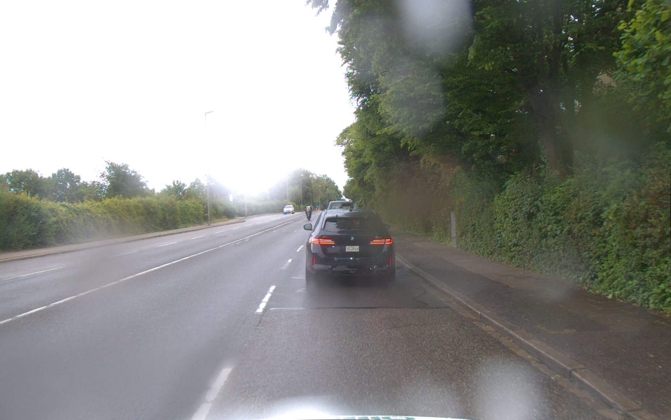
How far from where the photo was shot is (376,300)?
34.7 ft

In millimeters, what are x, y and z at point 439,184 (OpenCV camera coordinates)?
(4995, -1073, 28482)

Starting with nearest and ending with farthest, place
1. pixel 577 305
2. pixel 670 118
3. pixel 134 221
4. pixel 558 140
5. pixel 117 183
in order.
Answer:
pixel 670 118, pixel 577 305, pixel 558 140, pixel 134 221, pixel 117 183

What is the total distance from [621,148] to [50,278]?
12667mm

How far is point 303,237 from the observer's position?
10728 mm

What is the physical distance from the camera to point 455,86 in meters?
12.0

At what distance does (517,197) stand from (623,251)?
4.49m

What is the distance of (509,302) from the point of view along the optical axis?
8.38 meters

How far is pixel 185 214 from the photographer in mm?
49337

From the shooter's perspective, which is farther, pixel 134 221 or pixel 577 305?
pixel 134 221

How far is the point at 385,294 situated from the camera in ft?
34.6

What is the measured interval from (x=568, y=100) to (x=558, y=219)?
2.99 metres

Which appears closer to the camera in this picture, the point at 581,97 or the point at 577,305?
the point at 577,305

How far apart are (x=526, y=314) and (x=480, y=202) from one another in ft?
27.1

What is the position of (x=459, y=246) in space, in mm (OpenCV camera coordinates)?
(3904, 1267, 18620)

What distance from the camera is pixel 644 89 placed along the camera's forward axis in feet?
23.9

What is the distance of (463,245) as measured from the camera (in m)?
18.0

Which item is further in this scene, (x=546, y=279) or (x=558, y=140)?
(x=558, y=140)

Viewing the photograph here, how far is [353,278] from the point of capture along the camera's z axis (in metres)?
10.7

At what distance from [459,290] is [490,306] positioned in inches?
65.1

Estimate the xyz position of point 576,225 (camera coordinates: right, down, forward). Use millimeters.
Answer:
(4107, 321, 9857)

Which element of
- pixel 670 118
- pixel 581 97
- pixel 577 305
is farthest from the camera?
pixel 581 97

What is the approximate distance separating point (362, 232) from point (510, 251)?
14.8ft
